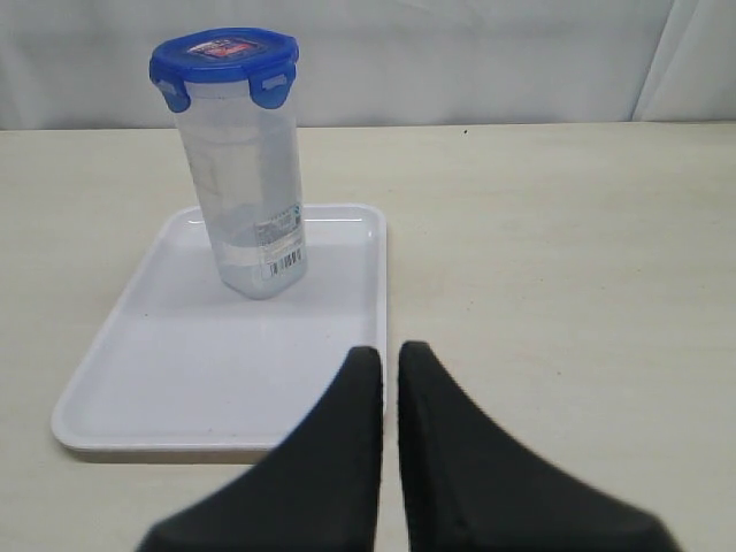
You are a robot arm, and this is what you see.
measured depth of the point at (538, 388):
0.359 meters.
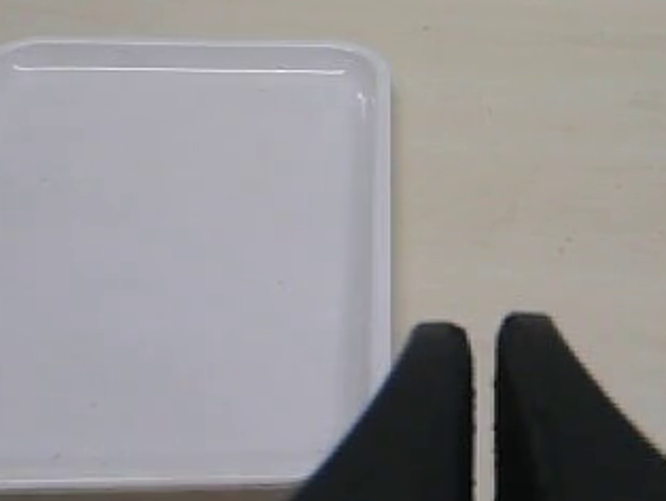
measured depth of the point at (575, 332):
0.372 meters.
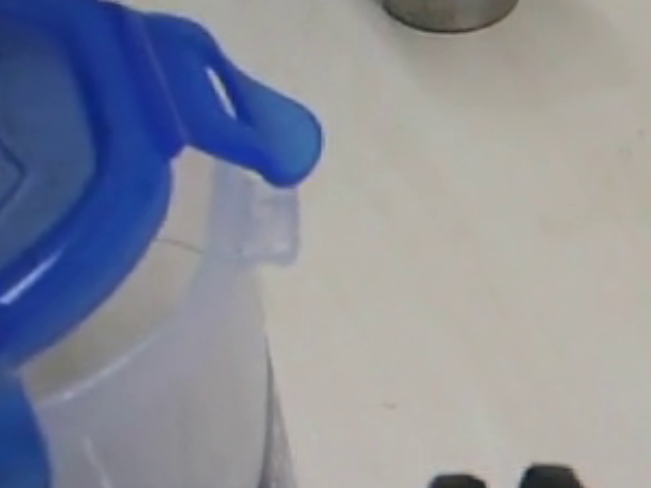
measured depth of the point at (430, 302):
0.361 meters.
